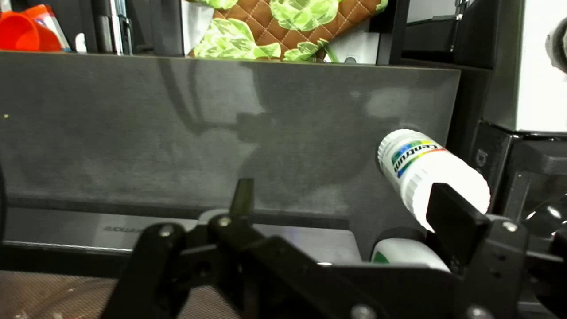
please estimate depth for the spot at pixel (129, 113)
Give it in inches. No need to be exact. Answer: 13 in
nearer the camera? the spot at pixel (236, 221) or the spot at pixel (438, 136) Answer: the spot at pixel (236, 221)
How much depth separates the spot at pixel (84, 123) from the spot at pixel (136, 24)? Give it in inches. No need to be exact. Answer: 4 in
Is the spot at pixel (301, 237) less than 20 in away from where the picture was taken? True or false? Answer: true
